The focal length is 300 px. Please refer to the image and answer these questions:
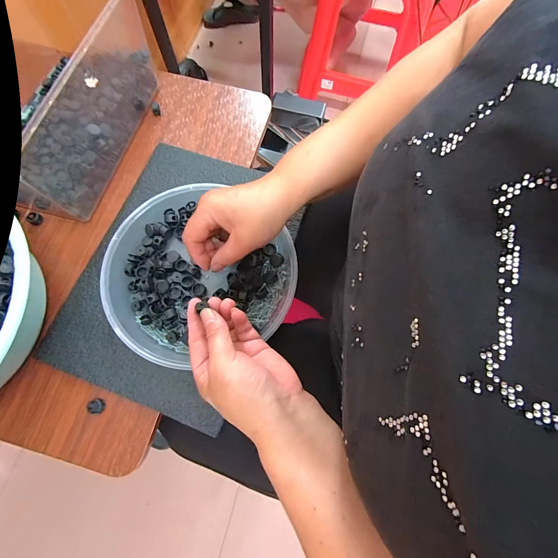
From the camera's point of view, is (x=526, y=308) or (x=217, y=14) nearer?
(x=526, y=308)

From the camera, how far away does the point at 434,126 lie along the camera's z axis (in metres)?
0.155

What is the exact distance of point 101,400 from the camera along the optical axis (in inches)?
14.20

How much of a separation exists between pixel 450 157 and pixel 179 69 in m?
1.383

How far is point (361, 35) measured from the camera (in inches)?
47.58

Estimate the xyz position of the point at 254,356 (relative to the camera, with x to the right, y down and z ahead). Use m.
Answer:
(-0.023, 0.073, 0.280)

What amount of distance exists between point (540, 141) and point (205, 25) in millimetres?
1787

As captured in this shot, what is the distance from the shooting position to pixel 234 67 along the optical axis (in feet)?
4.173

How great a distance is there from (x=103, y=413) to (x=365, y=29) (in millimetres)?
1529

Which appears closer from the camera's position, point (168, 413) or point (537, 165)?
point (537, 165)

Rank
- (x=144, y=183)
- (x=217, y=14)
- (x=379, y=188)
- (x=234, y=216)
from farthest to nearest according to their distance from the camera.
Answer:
(x=217, y=14) > (x=144, y=183) > (x=234, y=216) > (x=379, y=188)

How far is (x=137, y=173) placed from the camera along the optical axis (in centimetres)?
46.1

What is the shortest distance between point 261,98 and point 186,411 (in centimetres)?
48.4

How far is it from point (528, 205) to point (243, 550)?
1105 millimetres

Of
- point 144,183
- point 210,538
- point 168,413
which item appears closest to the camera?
point 168,413

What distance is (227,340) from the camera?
257 mm

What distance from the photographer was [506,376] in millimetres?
110

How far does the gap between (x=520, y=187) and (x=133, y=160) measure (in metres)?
0.501

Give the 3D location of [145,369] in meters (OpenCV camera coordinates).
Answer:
(-0.165, 0.111, 0.364)

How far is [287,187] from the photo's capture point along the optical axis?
10.99 inches

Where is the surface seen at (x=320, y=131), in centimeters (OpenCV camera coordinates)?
(4.0, -14.3, 28.6)

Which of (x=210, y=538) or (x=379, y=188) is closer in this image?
(x=379, y=188)

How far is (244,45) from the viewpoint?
4.174 feet
